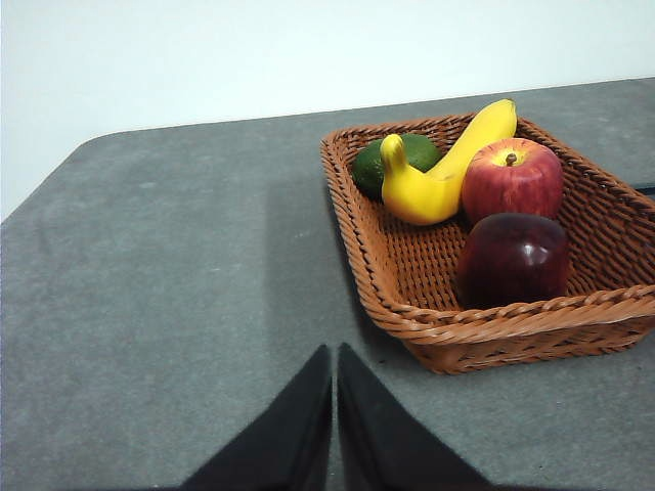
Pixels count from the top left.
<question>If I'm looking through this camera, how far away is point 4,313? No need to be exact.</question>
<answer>about 34 cm</answer>
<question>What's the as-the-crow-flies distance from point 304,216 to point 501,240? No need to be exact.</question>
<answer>about 21 cm</answer>
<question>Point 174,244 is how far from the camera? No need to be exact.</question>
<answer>about 41 cm</answer>
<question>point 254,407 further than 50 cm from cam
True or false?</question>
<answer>false</answer>
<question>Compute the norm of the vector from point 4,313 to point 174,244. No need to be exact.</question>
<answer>about 13 cm</answer>
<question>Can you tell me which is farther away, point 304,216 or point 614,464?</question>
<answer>point 304,216</answer>
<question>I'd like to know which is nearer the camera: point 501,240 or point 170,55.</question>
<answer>point 501,240</answer>
